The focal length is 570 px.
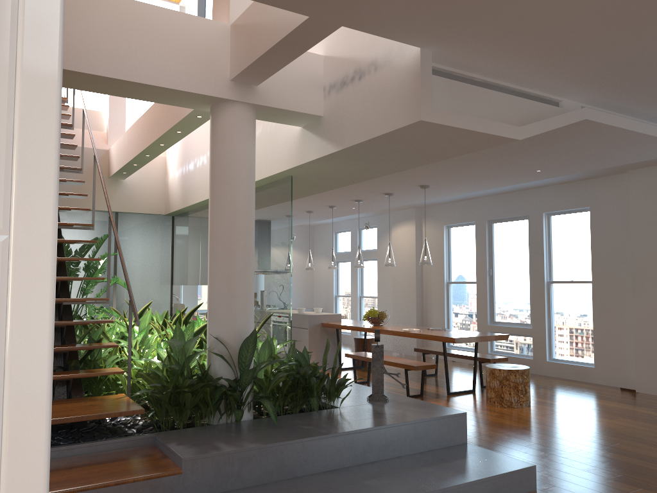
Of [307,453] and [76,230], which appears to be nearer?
[307,453]

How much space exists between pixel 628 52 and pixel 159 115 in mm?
4015

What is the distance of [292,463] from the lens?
3.36m

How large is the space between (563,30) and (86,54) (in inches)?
110

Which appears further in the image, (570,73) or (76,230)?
(76,230)

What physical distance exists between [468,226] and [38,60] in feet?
31.5

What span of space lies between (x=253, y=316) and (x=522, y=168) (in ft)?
11.6

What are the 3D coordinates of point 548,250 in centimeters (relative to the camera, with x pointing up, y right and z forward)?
(-6, 320, 826)

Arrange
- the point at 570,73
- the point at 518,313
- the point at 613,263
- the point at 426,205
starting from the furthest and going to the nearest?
the point at 426,205 → the point at 518,313 → the point at 613,263 → the point at 570,73

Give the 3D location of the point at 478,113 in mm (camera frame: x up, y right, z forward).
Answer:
(892, 1008, 3829)

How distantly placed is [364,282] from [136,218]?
564cm

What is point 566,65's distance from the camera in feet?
12.1

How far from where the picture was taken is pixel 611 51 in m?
3.45

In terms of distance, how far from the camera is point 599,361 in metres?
7.42

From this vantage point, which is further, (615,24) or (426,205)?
(426,205)

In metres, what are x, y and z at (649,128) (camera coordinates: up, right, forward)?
(0.98, 2.65, 4.70)

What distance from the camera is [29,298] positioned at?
1.33ft

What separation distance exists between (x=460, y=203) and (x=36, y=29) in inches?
378

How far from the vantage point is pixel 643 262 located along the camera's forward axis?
686 cm

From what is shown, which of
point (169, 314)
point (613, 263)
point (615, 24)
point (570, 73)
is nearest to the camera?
point (615, 24)

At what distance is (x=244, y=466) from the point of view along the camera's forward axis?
10.5 ft

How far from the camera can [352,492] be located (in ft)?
10.3

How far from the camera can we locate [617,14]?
298 cm
